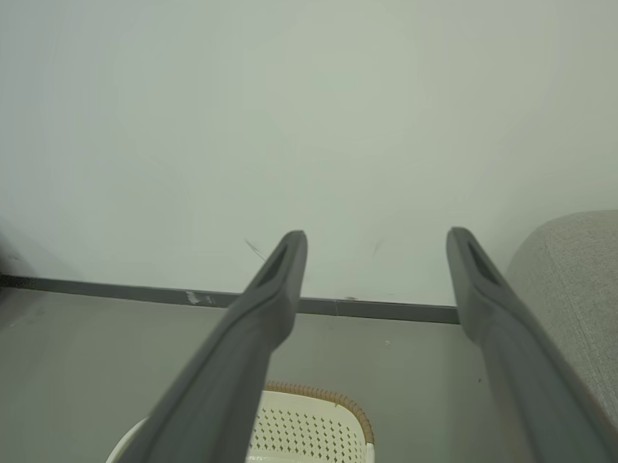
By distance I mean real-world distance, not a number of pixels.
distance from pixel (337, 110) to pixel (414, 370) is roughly 0.46 m
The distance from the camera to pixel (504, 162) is 0.46 m.
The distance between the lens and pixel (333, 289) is 0.69 m.
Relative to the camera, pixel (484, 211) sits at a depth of 0.51 m.
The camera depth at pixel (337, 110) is 0.50 m.
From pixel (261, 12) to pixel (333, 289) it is 0.48 m.
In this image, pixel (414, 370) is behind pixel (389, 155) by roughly 0.10 m.
